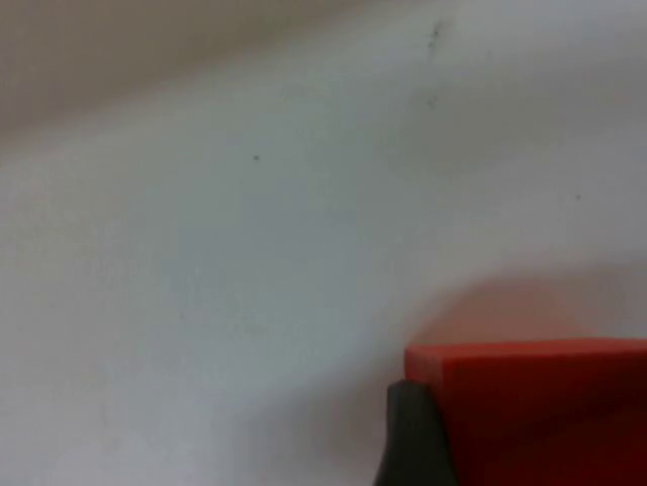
<question>How far from the camera would you say pixel column 184, row 310 is? Measure in cm. Digits only.</question>
<answer>15.2</answer>
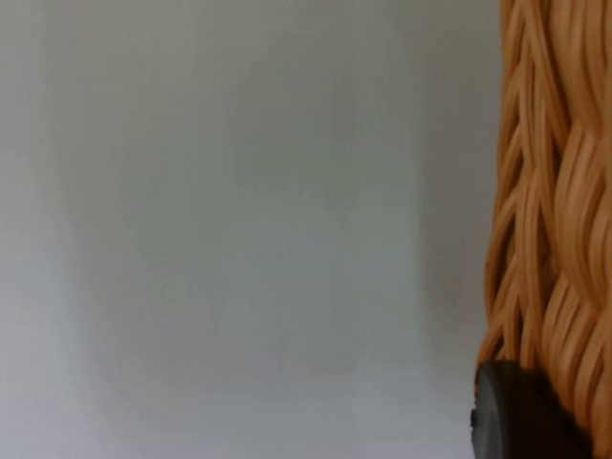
<question>How far from the camera would you say pixel column 41, row 32 is? Measure in cm. Digits only.</question>
<answer>19.1</answer>
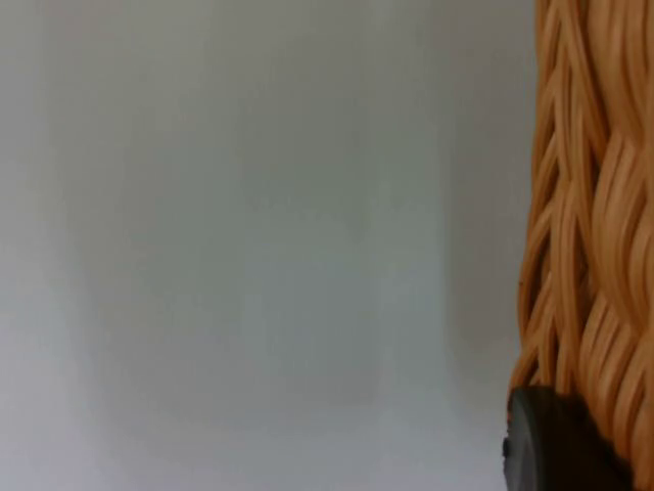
<question>How far from the camera would you say pixel column 204, row 170 is? Measure in cm. Digits only.</question>
<answer>21.7</answer>
